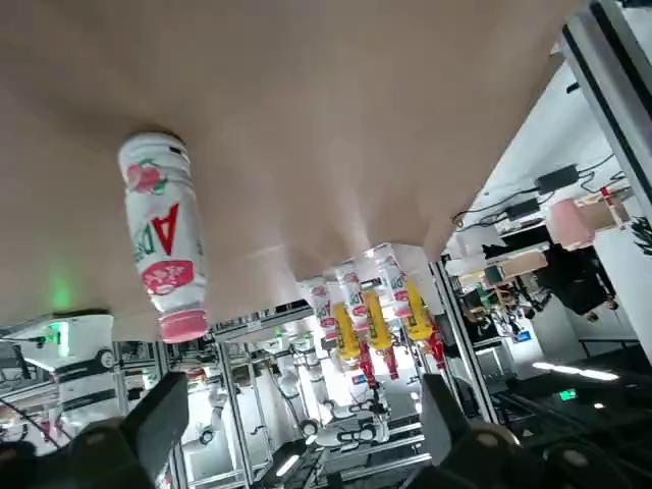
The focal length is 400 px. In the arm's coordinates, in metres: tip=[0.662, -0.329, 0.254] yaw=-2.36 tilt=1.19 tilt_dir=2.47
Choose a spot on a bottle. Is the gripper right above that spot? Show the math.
Bottle: pixel (164, 239)
Where the gripper would land: above the image
Error right in the image ≈ -0.104 m
Error up in the image ≈ -0.173 m
Image right, in the arm's axes = (cos(yaw), sin(yaw)) = (cos(-2.36), sin(-2.36)) = (-0.710, -0.704)
Image up, in the arm's axes = (-sin(yaw), cos(yaw)) = (0.704, -0.710)
Move = error right · image right + error up · image up = -0.104 · (-0.710, -0.704) + (-0.173) · (0.704, -0.710) = (-0.048, 0.196) m
Goal = tip + move = (0.662, -0.329) + (-0.048, 0.196) = (0.614, -0.133) m
Distance to move = √((-0.048)² + 0.196²) = 0.202 m
Lined up (within 0.02 m)? 0.202 ≥ 0.02, so no
